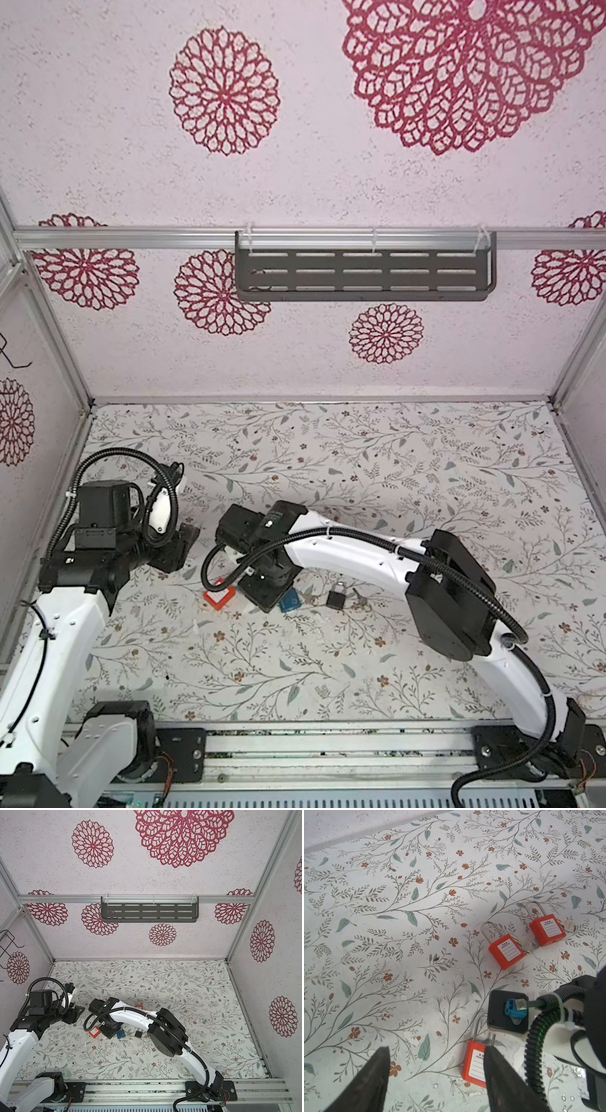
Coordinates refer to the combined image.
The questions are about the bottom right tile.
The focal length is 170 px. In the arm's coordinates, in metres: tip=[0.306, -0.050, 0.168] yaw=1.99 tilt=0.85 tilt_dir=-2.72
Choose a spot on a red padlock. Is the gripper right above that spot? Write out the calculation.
Red padlock: at (473, 1066)
Where the gripper would land: (435, 1041)
Gap right in the image ~ 0.050 m
Gap up in the image ~ -0.028 m
Image right, in the arm's axes = (cos(yaw), sin(yaw)) = (cos(1.99), sin(1.99)) = (-0.407, 0.913)
Image up, in the arm's axes = (-sin(yaw), cos(yaw)) = (-0.913, -0.407)
Move = gap right * image right + gap up * image up = 0.050 * (-0.407, 0.913) + (-0.028) * (-0.913, -0.407) = (0.005, 0.057) m
New position = tip + move = (0.306, -0.050) + (0.005, 0.057) = (0.311, 0.007) m
Distance to move = sqrt(0.005**2 + 0.057**2) = 0.057 m
Lined up (within 0.02 m)? 0.057 >= 0.02, so no
